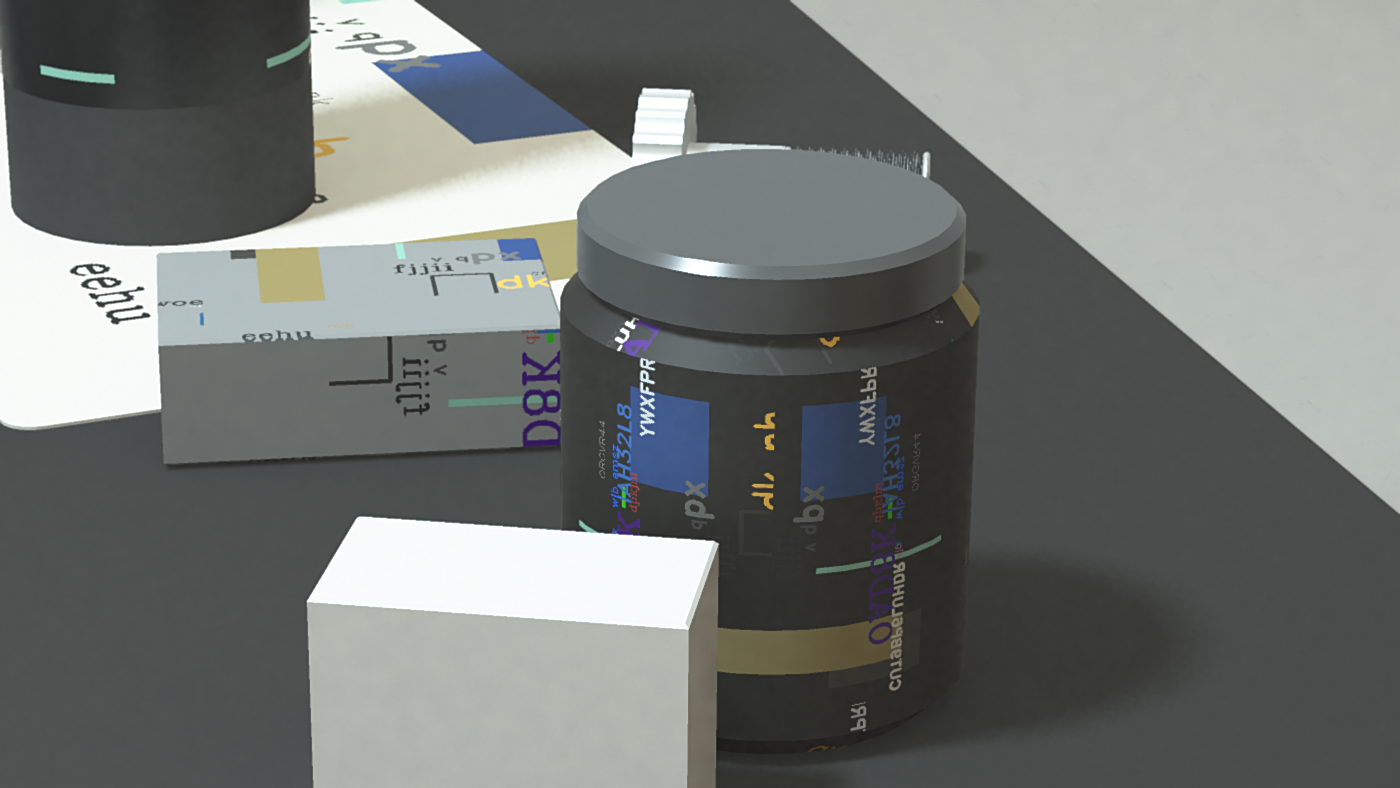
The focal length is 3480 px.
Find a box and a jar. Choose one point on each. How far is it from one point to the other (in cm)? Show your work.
Box: at (356, 351), depth ≈ 82.2 cm
Jar: at (784, 422), depth ≈ 66.1 cm
Offset across the image ≈ 9.8 cm
Depth offset = 82.2 - 66.1 = 16.1 cm
Total distance = √(offset across the image² + depth offset²) = √(9.8² + 16.1²) = 18.8 cm
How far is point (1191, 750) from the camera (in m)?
0.697
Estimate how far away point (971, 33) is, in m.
4.352
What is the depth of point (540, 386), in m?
0.832
